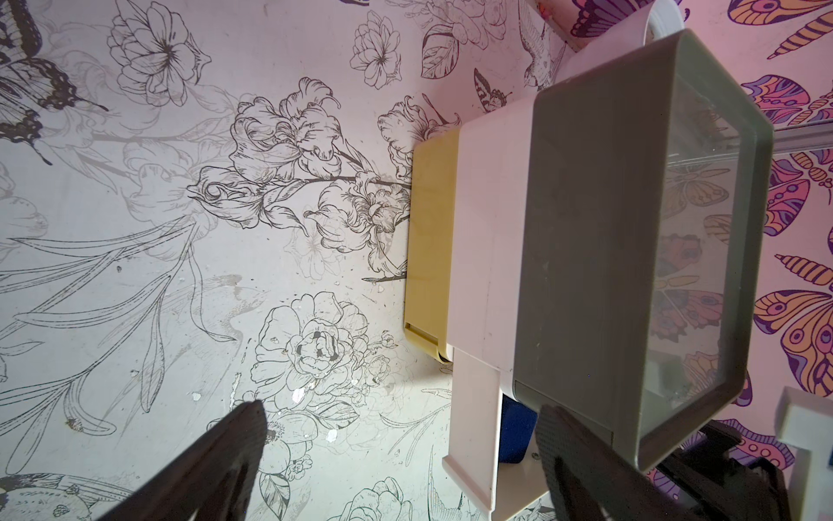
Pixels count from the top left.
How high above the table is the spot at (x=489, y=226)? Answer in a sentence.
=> Measured up from the table, the spot at (x=489, y=226) is at 11.7 centimeters.
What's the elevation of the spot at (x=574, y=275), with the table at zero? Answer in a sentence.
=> The spot at (x=574, y=275) is 18.1 centimeters above the table.
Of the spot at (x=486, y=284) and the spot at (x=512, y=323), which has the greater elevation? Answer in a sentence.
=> Of the spot at (x=486, y=284) and the spot at (x=512, y=323), the spot at (x=512, y=323) is higher.
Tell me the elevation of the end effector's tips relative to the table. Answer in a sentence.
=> To bring its tips level with the table, the hand must descend 19.4 centimeters.
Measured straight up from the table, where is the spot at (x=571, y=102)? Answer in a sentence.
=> The spot at (x=571, y=102) is 17.0 centimeters above the table.
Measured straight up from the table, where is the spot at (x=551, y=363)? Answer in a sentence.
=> Relative to the table, the height of the spot at (x=551, y=363) is 17.3 centimeters.
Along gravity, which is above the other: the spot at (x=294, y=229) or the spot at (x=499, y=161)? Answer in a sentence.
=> The one that's higher is the spot at (x=499, y=161).
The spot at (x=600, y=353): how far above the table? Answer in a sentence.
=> Relative to the table, the height of the spot at (x=600, y=353) is 19.8 centimeters.
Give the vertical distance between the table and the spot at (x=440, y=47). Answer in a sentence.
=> Measured up from the table, the spot at (x=440, y=47) is at 0.0 centimeters.
